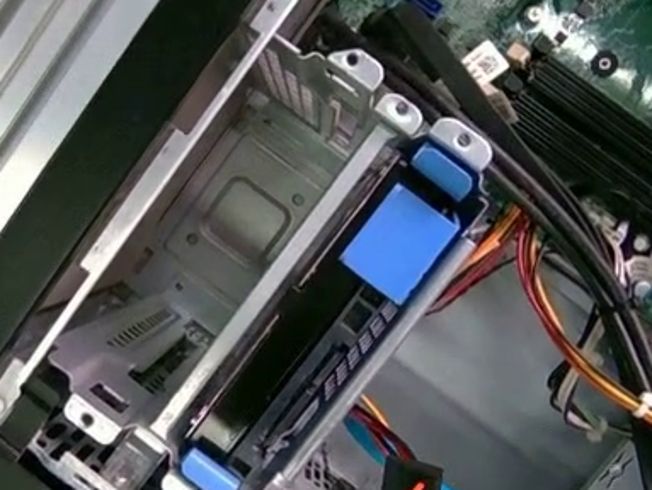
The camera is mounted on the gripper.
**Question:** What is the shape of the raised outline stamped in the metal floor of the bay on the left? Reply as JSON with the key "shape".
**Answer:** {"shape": "rounded rectangle"}

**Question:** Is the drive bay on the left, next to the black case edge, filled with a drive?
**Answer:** No, it's empty.

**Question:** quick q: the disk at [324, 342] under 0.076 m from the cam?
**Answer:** Nope.

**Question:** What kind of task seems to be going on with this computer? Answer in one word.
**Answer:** Disassembly

